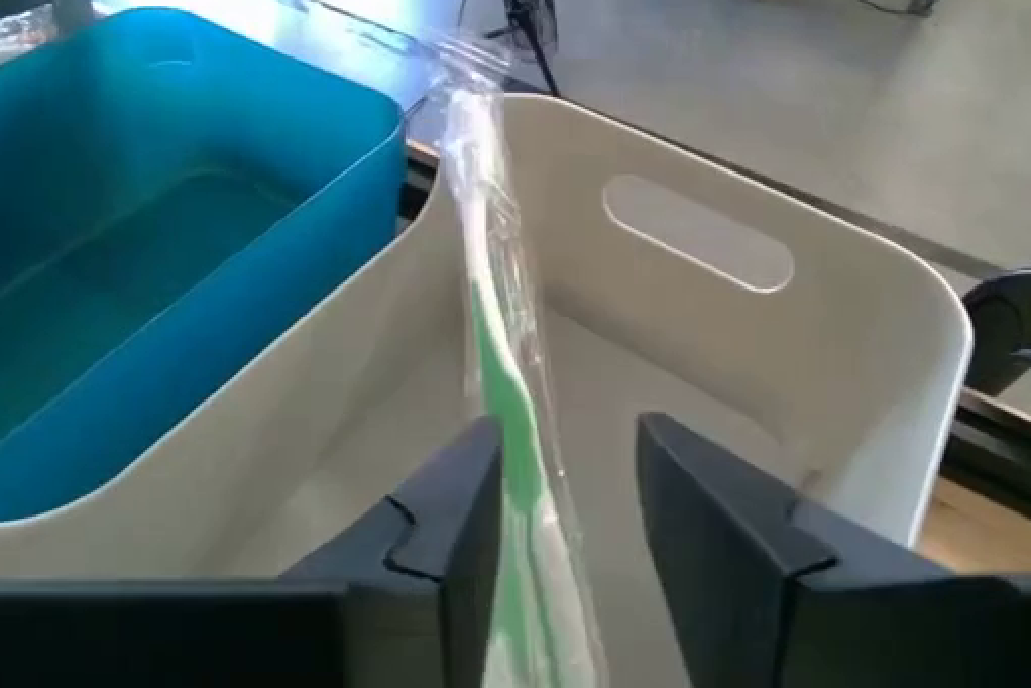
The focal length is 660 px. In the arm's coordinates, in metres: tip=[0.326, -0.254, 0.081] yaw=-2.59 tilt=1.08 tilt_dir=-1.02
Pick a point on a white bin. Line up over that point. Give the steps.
White bin: pixel (812, 368)
Where the gripper would land: (555, 604)
Error right in the image ~ 0.072 m
Error up in the image ~ 0.053 m
Image right, in the arm's axes = (cos(yaw), sin(yaw)) = (cos(-2.59), sin(-2.59)) = (-0.852, -0.524)
Image up, in the arm's axes = (-sin(yaw), cos(yaw)) = (0.524, -0.852)
Move = error right * image right + error up * image up = 0.072 * (-0.852, -0.524) + 0.053 * (0.524, -0.852) = (-0.034, -0.083) m
Goal = tip + move = (0.326, -0.254) + (-0.034, -0.083) = (0.292, -0.337) m
Distance to move = sqrt((-0.034)**2 + (-0.083)**2) = 0.090 m
Already lined up (within 0.02 m)? 0.090 >= 0.02, so no
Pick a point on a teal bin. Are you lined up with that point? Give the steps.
Teal bin: pixel (130, 196)
Where the gripper would land: (555, 604)
Error right in the image ~ -0.164 m
Error up in the image ~ 0.150 m
Image right, in the arm's axes = (cos(yaw), sin(yaw)) = (cos(-2.59), sin(-2.59)) = (-0.852, -0.524)
Image up, in the arm's axes = (-sin(yaw), cos(yaw)) = (0.524, -0.852)
Move = error right * image right + error up * image up = -0.164 * (-0.852, -0.524) + 0.150 * (0.524, -0.852) = (0.218, -0.042) m
Goal = tip + move = (0.326, -0.254) + (0.218, -0.042) = (0.544, -0.296) m
Distance to move = sqrt(0.218**2 + (-0.042)**2) = 0.222 m
Lined up (within 0.02 m)? 0.222 >= 0.02, so no
